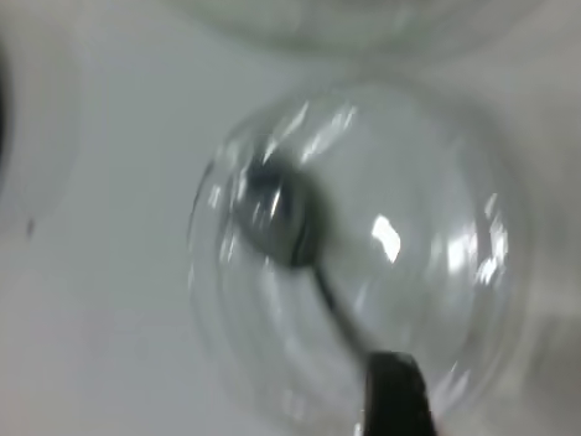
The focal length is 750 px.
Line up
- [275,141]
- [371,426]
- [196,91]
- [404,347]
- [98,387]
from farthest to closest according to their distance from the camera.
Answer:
1. [98,387]
2. [196,91]
3. [275,141]
4. [404,347]
5. [371,426]

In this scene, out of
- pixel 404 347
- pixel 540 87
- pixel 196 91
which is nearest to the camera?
pixel 540 87

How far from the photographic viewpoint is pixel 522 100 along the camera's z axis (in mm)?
167

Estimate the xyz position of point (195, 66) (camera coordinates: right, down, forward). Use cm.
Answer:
(-3.0, -4.8, 23.5)

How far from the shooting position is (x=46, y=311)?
0.935 feet

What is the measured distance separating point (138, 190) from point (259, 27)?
7.1cm

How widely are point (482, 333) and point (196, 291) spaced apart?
94 mm

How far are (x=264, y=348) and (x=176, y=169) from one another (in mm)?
65

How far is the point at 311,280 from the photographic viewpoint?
20.2cm

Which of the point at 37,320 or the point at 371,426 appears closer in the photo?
the point at 371,426

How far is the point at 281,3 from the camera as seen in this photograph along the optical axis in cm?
21.2

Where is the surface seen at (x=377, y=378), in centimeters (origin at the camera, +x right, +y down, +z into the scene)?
(1.3, 2.4, 11.4)

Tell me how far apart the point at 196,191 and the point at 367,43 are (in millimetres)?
73

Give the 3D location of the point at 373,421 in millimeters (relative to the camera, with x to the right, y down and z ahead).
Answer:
(11, 27, 101)

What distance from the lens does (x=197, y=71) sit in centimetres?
23.5

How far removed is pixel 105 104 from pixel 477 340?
0.515 ft

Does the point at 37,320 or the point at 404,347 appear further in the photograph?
the point at 37,320

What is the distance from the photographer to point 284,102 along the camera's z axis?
0.211m

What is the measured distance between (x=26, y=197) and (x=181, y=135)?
93mm

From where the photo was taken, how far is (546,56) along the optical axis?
16.3 cm

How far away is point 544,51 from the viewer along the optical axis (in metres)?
0.163

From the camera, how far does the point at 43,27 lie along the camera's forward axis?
0.292 metres

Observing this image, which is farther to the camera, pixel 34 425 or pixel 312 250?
pixel 34 425
